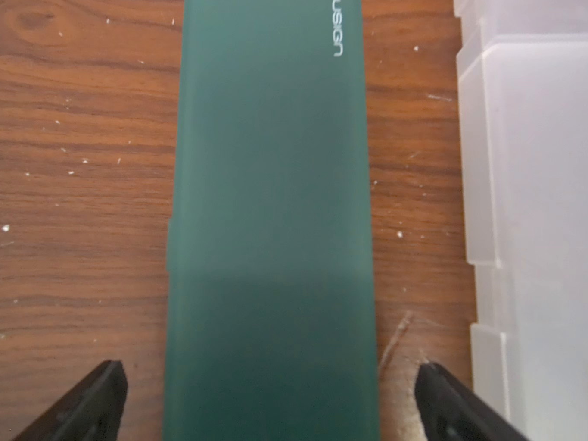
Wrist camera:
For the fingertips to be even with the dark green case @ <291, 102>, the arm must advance 5.0 cm.
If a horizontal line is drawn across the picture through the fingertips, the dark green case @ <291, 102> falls above it.
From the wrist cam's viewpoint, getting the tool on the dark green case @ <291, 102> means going up.
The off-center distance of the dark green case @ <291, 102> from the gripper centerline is 0.7 cm to the right.
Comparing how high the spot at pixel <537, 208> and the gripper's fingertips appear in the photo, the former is higher.
